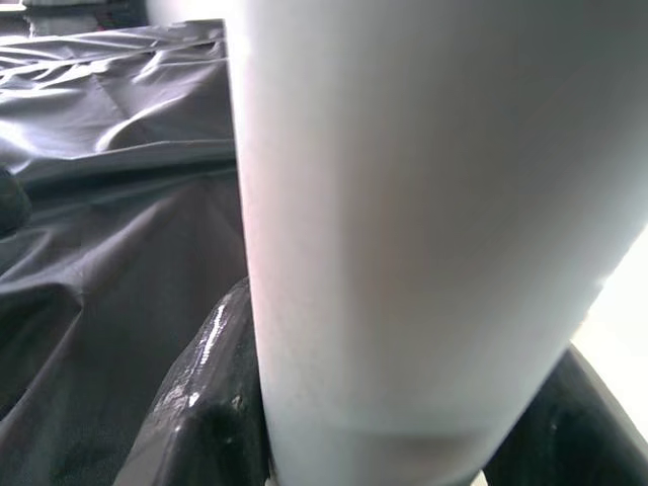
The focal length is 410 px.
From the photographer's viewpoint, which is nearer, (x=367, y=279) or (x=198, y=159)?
(x=367, y=279)

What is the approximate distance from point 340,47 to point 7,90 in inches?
15.83

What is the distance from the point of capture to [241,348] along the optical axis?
0.201ft

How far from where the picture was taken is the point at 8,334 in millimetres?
144

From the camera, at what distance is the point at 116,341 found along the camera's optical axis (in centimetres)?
14.7

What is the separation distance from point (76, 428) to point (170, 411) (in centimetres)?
8.5

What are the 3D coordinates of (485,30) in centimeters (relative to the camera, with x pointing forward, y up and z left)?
(3.8, 2.0, -1.5)

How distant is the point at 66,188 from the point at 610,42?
243 mm

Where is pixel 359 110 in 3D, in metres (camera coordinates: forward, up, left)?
(0.043, 0.014, -0.004)

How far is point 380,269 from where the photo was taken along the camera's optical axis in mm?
52

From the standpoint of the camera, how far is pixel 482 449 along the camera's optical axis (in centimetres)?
6.0

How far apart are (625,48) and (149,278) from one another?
17.1 cm

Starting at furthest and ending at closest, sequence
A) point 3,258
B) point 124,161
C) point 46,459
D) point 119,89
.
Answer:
point 119,89
point 124,161
point 3,258
point 46,459

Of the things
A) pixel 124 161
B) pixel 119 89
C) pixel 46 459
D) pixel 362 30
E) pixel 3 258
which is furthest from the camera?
pixel 119 89

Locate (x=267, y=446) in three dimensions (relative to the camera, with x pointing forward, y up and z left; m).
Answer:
(0.064, -0.033, 0.009)

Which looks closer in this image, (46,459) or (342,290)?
(342,290)

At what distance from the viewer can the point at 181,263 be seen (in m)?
0.181

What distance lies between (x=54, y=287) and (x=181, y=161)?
4.34 inches

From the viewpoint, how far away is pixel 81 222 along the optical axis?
20.0 cm

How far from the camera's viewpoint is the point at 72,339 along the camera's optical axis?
142mm

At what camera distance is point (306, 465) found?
60mm

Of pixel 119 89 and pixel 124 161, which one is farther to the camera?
pixel 119 89

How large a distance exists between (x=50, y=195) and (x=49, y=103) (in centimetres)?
14.8
